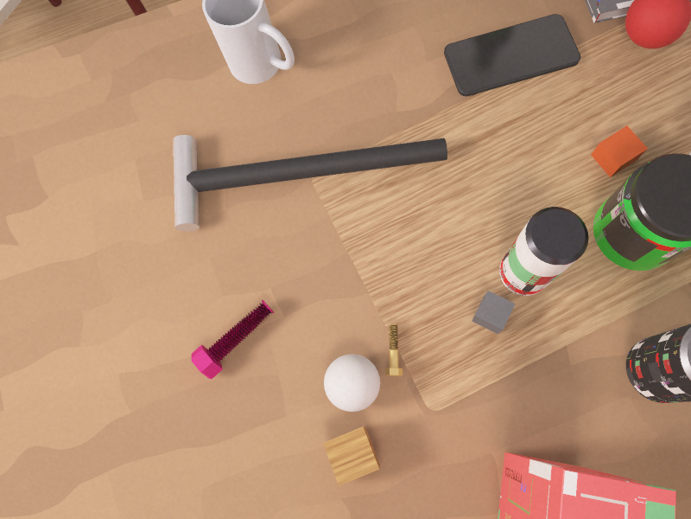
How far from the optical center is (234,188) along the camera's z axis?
0.674m

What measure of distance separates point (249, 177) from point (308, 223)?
0.279ft

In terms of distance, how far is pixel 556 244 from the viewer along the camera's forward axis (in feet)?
1.600

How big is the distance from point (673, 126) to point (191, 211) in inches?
21.87

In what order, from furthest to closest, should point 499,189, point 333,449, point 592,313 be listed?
point 499,189, point 592,313, point 333,449

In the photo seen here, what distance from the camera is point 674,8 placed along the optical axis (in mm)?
619

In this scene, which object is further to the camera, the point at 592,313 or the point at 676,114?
the point at 676,114

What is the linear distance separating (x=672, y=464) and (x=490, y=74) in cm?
46.0

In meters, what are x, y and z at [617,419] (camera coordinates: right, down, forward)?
(0.273, 0.160, 0.573)

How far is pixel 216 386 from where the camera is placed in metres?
0.613

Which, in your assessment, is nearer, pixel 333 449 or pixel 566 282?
pixel 333 449

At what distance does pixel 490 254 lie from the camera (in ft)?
2.056

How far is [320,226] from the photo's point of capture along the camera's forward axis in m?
0.653

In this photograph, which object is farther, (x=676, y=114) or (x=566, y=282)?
(x=676, y=114)

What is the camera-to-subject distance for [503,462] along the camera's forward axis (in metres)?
0.571

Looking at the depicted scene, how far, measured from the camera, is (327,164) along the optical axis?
64.5 cm

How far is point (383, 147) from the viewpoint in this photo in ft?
2.118

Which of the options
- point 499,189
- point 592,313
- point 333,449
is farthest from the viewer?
point 499,189

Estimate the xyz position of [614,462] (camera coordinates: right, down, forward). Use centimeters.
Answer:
(26.5, 20.0, 56.3)

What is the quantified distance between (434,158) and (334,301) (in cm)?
19.6

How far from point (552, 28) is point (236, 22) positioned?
381mm

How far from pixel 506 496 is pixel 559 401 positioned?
0.113 m

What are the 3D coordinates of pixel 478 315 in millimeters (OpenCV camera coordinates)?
(136, 57, 580)
